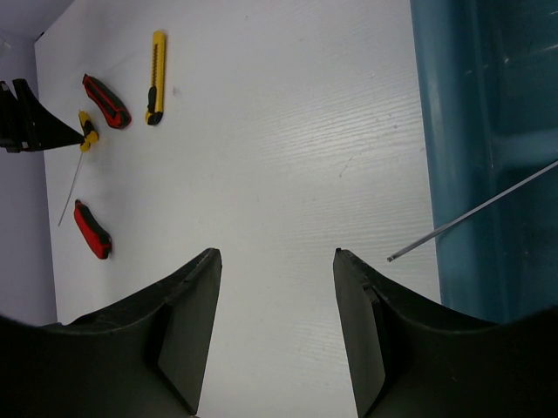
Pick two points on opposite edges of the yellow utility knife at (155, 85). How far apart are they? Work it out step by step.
Real size ≈ 12.7 cm
Edges: (153, 125), (160, 30)
Apparent size = √((160 − 153)² + (125 − 30)²) = 95 px
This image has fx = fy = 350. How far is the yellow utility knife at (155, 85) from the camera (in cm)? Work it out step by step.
Distance from the camera = focal length × real size ÷ apparent size = 350 × 12.7 ÷ 95 = 46.8 cm
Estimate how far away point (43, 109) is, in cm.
49.8
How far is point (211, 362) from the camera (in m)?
0.432
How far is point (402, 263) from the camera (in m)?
0.283
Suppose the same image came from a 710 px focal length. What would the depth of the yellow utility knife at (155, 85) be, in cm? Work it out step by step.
Distance from the camera = focal length × real size ÷ apparent size = 710 × 12.7 ÷ 95 = 94.9 cm
